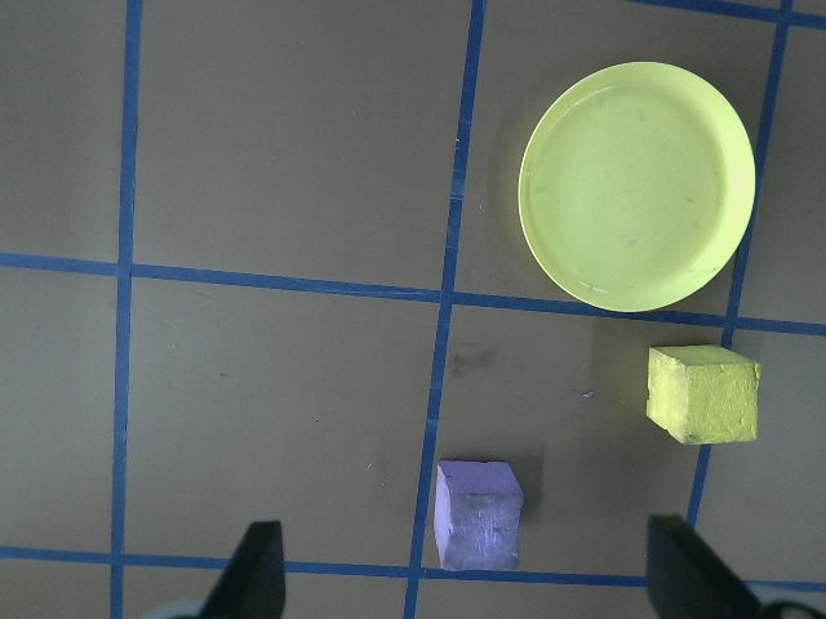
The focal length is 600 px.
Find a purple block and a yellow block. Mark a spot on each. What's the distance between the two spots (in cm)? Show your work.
Purple block: at (480, 516), depth ~ 44.1 cm
Yellow block: at (702, 395), depth ~ 43.6 cm
Offset across the image ~ 18.5 cm
Depth offset = 44.1 - 43.6 = 0.5 cm
Straight-line distance = sqrt(offset across the image**2 + depth offset**2) = sqrt(18.5**2 + 0.5**2) = 18.5 cm
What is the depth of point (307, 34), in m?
0.426
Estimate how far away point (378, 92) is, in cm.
43.7
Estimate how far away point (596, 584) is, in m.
0.525
